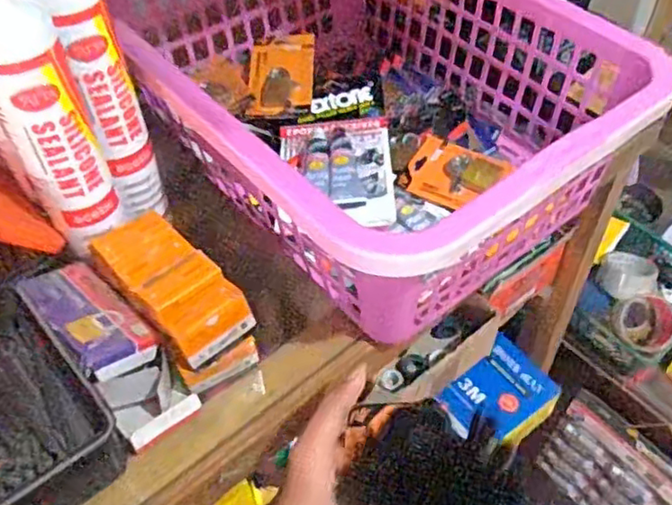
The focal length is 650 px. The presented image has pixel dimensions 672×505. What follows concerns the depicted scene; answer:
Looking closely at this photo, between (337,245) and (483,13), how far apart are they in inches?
12.72

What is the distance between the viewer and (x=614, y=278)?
0.990 metres

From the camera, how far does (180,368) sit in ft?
1.415

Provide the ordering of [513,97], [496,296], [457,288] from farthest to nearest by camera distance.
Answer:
[496,296] > [513,97] > [457,288]

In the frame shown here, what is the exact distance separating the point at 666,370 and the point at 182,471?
790 mm

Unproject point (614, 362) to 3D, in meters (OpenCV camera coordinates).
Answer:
(0.437, 0.171, 0.975)

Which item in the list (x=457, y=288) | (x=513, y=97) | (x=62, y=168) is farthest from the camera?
(x=513, y=97)

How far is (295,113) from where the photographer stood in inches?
23.19

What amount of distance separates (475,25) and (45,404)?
0.473 metres

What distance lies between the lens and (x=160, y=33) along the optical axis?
2.005 feet

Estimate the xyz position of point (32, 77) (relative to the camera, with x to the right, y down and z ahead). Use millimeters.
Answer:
(-169, -98, 381)

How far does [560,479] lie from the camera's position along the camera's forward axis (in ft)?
4.097

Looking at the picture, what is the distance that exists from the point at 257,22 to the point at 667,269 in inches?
31.15

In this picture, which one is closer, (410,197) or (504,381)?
(410,197)

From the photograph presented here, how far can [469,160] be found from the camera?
0.558 meters

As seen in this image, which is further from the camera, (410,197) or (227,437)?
(410,197)

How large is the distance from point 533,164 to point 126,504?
331 mm

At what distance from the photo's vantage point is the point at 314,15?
0.705m

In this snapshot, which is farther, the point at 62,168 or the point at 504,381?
the point at 504,381

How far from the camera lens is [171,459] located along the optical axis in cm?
42.8

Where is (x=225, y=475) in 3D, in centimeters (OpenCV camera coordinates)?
(-7.2, 14.8, 43.2)

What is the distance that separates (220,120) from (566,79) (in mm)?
302

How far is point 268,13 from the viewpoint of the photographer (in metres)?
0.674
